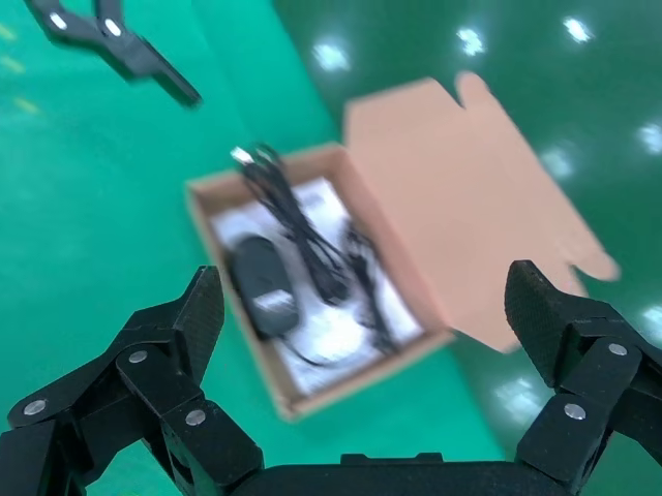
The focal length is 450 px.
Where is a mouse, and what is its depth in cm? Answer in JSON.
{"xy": [257, 268], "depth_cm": 45.6}
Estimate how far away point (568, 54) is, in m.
0.658
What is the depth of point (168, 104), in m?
0.548
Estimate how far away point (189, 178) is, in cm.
51.2
